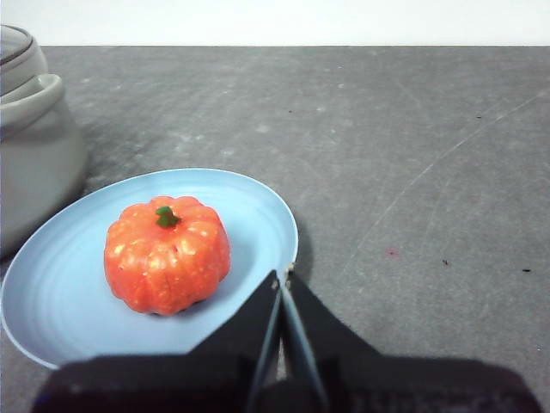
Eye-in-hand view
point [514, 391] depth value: 0.053 m.
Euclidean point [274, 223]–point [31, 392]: 0.188 m.
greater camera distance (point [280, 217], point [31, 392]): Point [280, 217].
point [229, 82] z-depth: 0.595 m.
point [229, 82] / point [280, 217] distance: 0.361 m.
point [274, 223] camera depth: 0.308 m.
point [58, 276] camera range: 0.284 m.
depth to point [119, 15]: 0.773 m.
